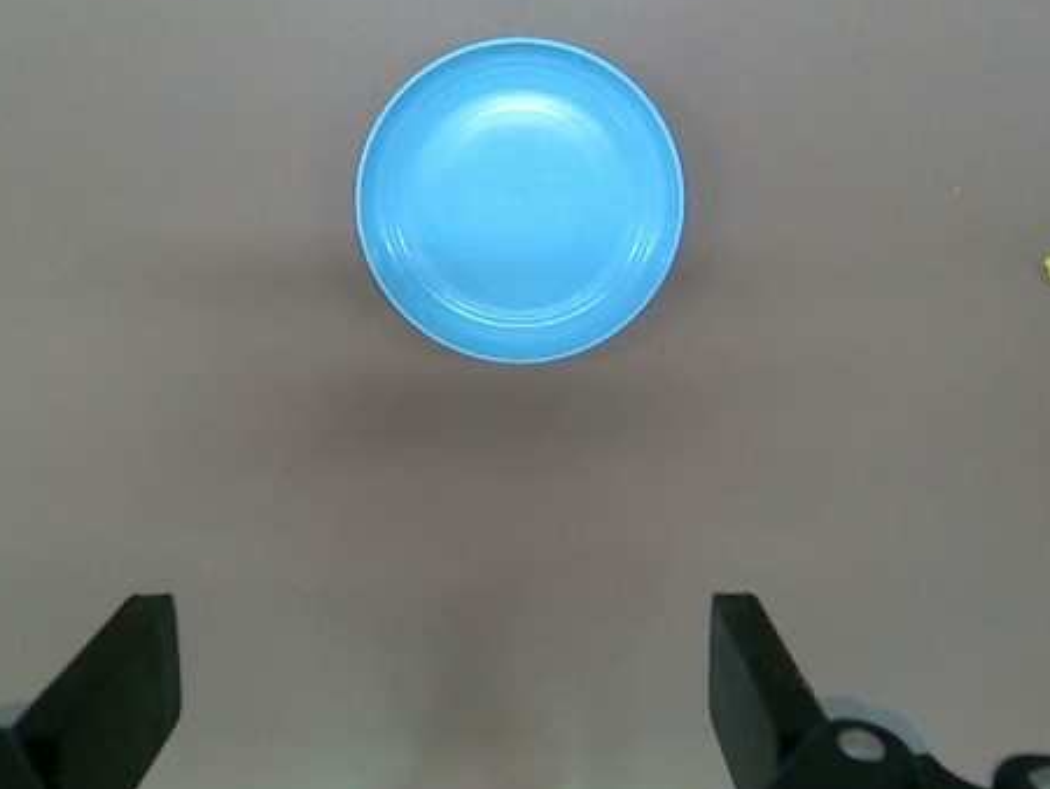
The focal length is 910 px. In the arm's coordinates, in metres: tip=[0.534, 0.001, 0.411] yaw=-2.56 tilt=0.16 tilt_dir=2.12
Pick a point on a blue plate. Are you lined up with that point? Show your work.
Blue plate: at (521, 178)
Going straight down, the gripper lands at: (490, 207)
Gap right in the picture ≈ 0.020 m
Gap up in the picture ≈ 0.017 m
Picture right, in the arm's axes = (cos(yaw), sin(yaw)) = (cos(-2.56), sin(-2.56)) = (-0.836, -0.549)
Picture up, in the arm's axes = (-sin(yaw), cos(yaw)) = (0.549, -0.836)
Move = gap right * picture right + gap up * picture up = 0.020 * (-0.836, -0.549) + 0.017 * (0.549, -0.836) = (-0.007, -0.025) m
New position = tip + move = (0.534, 0.001) + (-0.007, -0.025) = (0.527, -0.024) m
Length of the move = sqrt((-0.007)^2 + (-0.025)^2) = 0.026 m
Lined up (within 0.02 m)? 0.026 >= 0.02, so no
